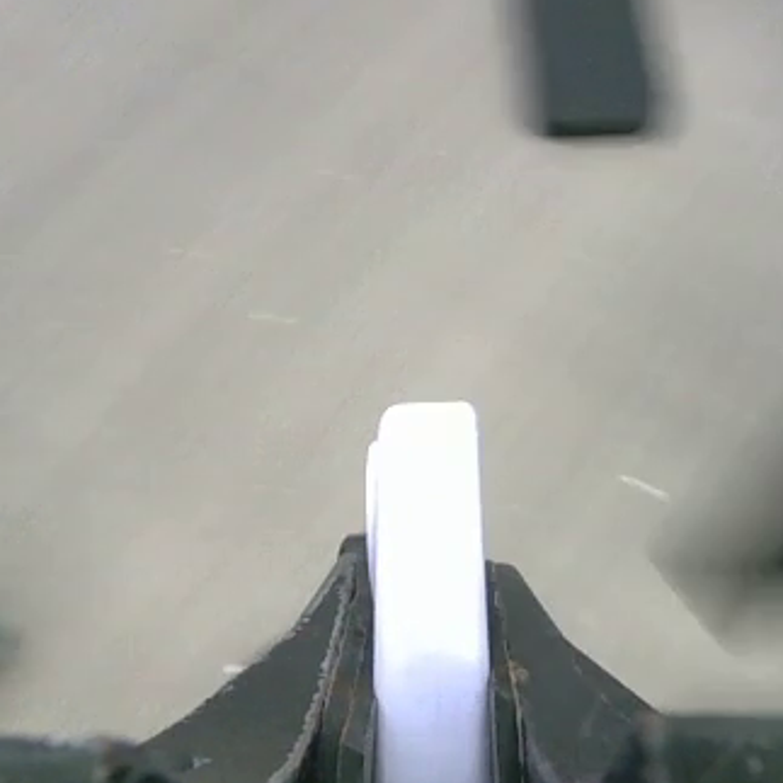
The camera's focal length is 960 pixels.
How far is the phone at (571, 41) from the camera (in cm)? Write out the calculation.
True span ~ 6.8 cm
Opposite edges: (525, 47), (645, 32)
Span in the image = sqrt((645 - 525)**2 + (47 - 32)**2) = 121 px
Distance from the camera = focal length * true span / span in the image = 960 * 6.8 / 121 = 54.0 cm
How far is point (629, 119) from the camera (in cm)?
49.7
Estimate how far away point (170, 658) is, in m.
0.380
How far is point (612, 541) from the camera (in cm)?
39.9
